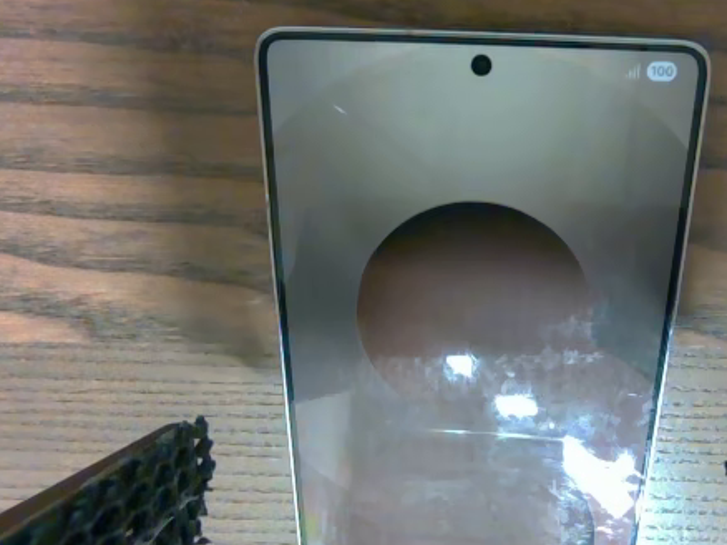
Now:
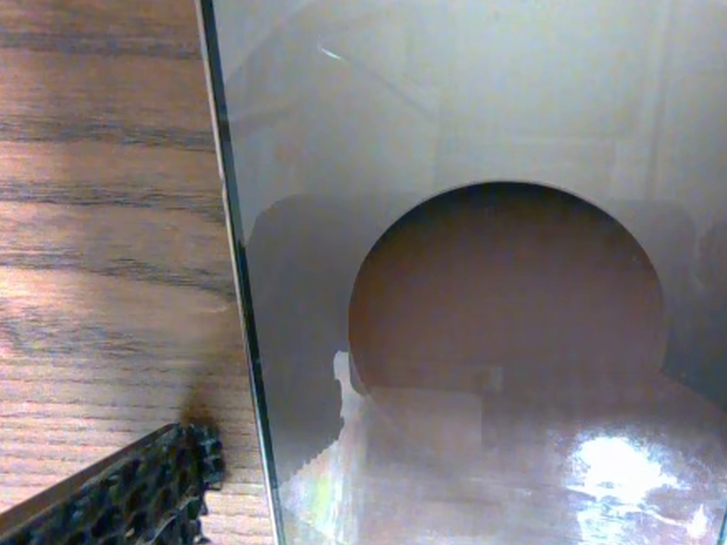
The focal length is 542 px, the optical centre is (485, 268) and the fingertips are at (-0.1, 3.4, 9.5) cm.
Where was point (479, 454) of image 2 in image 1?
[454, 410]
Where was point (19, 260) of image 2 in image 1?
[101, 264]
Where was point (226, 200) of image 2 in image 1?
[269, 218]
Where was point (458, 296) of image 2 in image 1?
[438, 288]
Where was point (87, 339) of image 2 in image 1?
[148, 327]
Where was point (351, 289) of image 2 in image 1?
[358, 283]
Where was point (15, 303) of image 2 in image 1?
[95, 298]
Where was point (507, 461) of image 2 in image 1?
[476, 415]
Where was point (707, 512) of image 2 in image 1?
[631, 454]
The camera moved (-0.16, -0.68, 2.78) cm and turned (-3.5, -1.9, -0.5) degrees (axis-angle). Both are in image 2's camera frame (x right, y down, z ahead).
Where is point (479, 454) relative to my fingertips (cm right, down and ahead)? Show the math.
In image 1: (454, 410)
Lens distortion: small
Without the rotation = (454, 410) rotated by (3.5, 1.9, 0.5) degrees = (471, 375)
Shift in y = 375 − 454 = -79 px
Pixels from centre = 375 − 268 = 107 px
Depth = (focal length × move down − pixels from centre × move ahead) / shift = (542 × (-0.68) − 107 × 2.78) / (-79) = (-368.56 − 297.46) / (-79) = -666.02 / (-79) = 8.4 cm
Right of the camera = (x − centre x) × depth / focal length = (479 − 485) × 8.4 / 542 = -0.1 cm
Down from the camera = (y − centre y) × depth / focal length = (454 − 268) × 8.4 / 542 = 2.9 cm
Offset = (right, down, depth) − fingertips = (-0.1, 2.9, 8.4) − (-0.1, 3.4, 9.5) = (0.0, -0.5, -1.1) cm
Between the fingers? yes
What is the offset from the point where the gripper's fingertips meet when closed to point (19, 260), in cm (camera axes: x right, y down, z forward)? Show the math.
In image 1: (101, 264)
Lens distortion: small
Without the rotation = (101, 264) rotated by (3.5, 1.9, 0.5) degrees = (127, 228)
Shift in x = 127 − 19 = 108 px
Pixels from centre = 127 − 485 = -358 px
Depth = (focal length × move right − pixels from centre × move ahead) / shift = (542 × (-0.16) − (-358) × 2.78) / 108 = (-86.72 − (-995.24)) / 108 = 908.52 / 108 = 8.4 cm
Right of the camera ≈ -7.4 cm
Down from the camera ≈ -0.1 cm
Offset = (right, down, depth) − fingertips = (-7.4, -0.1, 8.4) − (-0.1, 3.4, 9.5) = (-7.3, -3.5, -1.1) cm
Between the fingers? no
